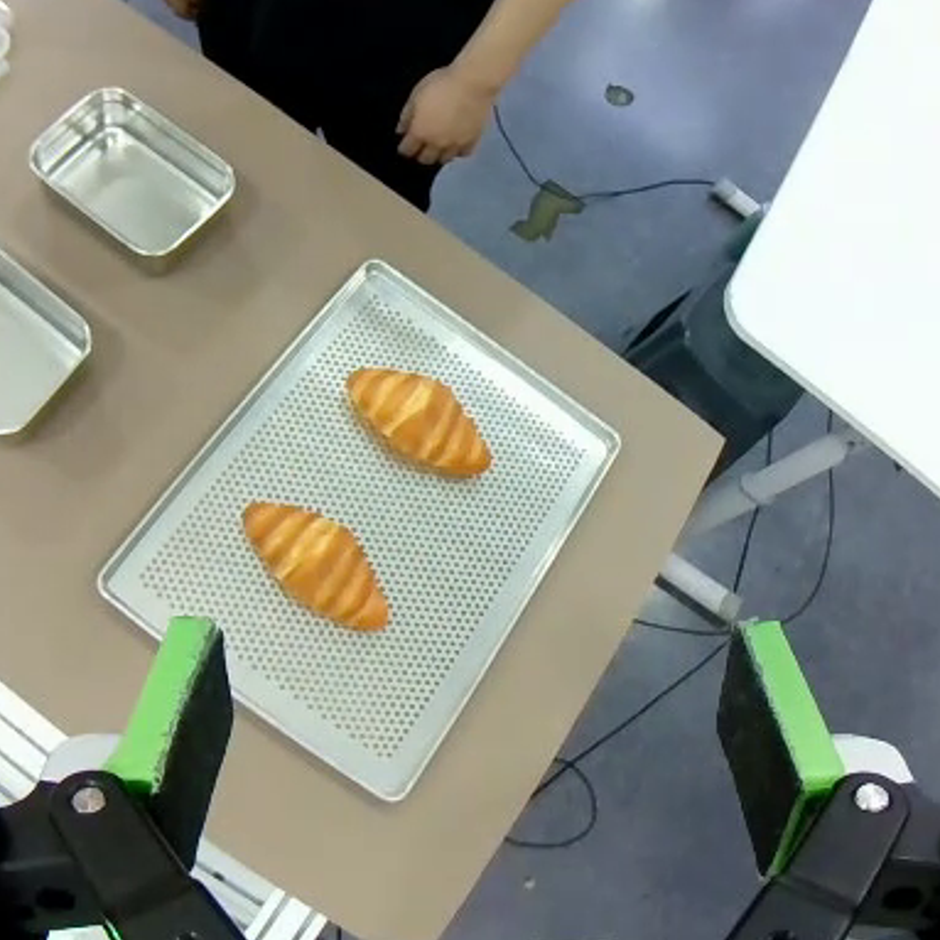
Prompt: How long is the croissant seen at (315, 558) please (centimetres)? Use a full sentence.
Response: The estimated length of the croissant seen at (315, 558) is 13.8 centimetres.

Prompt: I'm wondering whether the croissant seen at (315, 558) is less wide than 11 centimetres.
Response: Yes.

Prompt: How far does the camera sit from the croissant seen at (315, 558) (centimetres)? Use a full sentence.
Response: The z-distance from the camera to the croissant seen at (315, 558) is 69.2 centimetres.

